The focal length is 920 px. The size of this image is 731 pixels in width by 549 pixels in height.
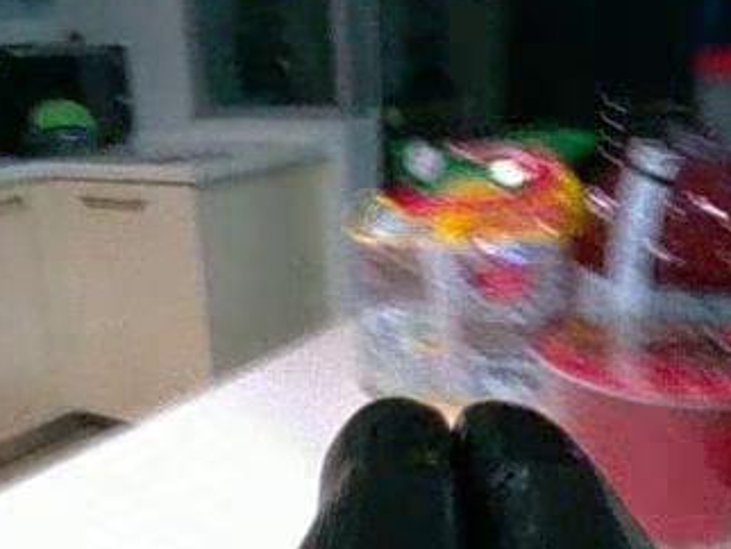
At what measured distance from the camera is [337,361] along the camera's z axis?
701mm

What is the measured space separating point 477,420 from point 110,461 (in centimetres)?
49.1

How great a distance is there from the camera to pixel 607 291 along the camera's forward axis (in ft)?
1.74

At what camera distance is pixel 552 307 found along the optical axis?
55.6 cm

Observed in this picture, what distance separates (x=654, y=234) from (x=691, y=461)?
14.7cm

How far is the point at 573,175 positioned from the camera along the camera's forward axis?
627mm

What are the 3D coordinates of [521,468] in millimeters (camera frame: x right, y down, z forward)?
(14, 17, 79)

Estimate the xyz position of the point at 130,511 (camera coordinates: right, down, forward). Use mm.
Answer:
(-125, 126, 481)

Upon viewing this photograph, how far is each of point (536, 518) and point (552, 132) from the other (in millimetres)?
621

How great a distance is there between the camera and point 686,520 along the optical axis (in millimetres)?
409

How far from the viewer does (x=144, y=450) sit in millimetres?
558

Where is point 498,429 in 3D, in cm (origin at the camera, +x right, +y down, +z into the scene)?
(1.3, 1.5, 8.8)

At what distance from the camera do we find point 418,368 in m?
0.60

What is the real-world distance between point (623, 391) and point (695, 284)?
120 mm

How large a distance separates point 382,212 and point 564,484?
0.55m

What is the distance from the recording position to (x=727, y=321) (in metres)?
0.48

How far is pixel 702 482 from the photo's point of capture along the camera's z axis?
403 millimetres
